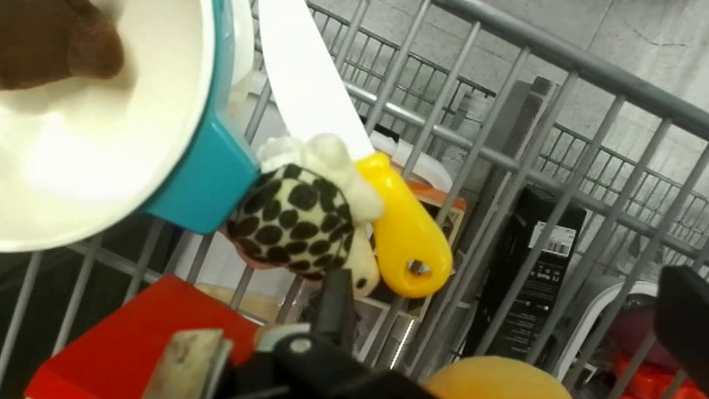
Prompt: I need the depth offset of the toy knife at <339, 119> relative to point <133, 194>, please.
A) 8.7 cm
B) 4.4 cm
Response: B

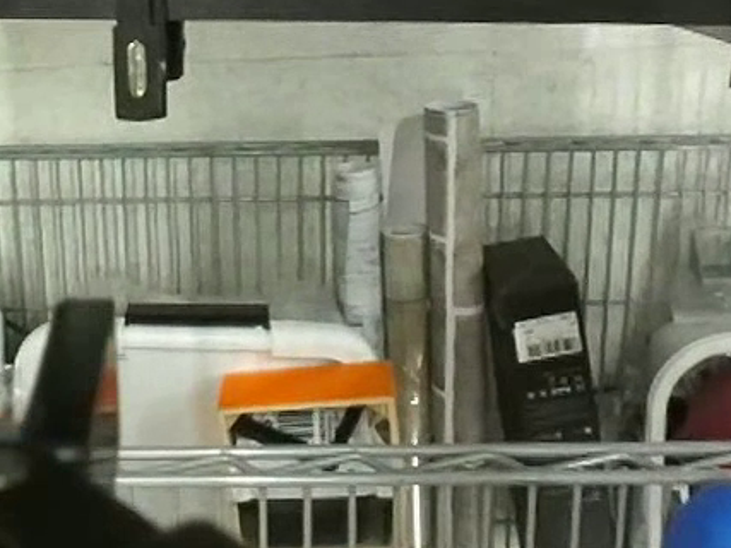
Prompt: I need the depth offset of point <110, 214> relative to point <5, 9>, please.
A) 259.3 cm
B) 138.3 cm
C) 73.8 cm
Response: C

